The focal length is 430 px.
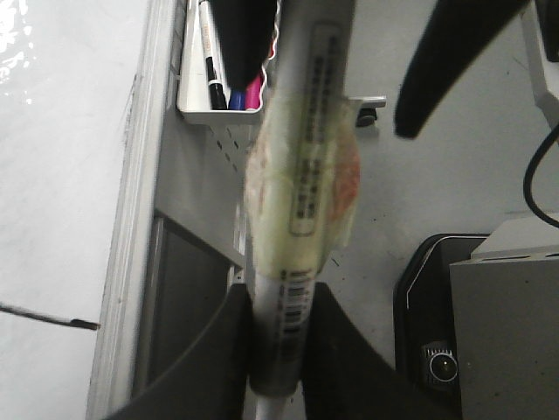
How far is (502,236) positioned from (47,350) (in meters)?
0.81

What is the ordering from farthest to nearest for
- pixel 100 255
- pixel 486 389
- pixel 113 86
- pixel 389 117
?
pixel 389 117 > pixel 486 389 > pixel 113 86 > pixel 100 255

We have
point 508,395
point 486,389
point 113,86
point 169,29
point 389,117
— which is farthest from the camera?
point 389,117

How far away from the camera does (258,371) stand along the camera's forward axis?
9.5 centimetres

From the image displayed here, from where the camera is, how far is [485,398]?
26.56 inches

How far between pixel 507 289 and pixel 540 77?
0.37 m

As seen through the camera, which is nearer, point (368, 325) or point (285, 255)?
point (285, 255)

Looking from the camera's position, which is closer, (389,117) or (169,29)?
(169,29)

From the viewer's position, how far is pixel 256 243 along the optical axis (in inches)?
3.63

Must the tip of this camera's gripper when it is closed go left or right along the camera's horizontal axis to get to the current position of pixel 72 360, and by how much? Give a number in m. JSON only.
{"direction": "left", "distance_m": 0.099}

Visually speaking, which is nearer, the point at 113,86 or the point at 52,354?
the point at 52,354

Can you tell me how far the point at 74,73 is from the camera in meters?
0.24

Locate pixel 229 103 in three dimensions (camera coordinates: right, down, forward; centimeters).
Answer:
(-5.1, -8.9, 43.3)

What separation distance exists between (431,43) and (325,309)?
5.9cm

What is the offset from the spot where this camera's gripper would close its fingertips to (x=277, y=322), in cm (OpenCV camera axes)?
(0.0, -0.6, -2.5)

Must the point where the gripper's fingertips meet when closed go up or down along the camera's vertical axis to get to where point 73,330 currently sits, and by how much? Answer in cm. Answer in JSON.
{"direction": "down", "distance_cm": 3.4}

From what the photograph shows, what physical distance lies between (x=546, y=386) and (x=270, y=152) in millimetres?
627

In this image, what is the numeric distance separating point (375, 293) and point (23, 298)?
908 mm

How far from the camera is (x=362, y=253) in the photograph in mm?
1052

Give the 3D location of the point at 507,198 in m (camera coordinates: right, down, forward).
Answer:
(0.552, 0.014, 1.053)

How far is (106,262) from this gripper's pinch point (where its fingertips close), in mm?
146

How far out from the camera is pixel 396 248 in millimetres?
1046

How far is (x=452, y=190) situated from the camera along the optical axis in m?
1.08

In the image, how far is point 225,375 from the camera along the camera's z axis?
0.07m

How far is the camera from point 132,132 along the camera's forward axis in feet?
0.84

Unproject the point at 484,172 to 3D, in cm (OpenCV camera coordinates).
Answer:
(50.9, -4.9, 108.1)

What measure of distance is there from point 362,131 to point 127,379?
1.02 m
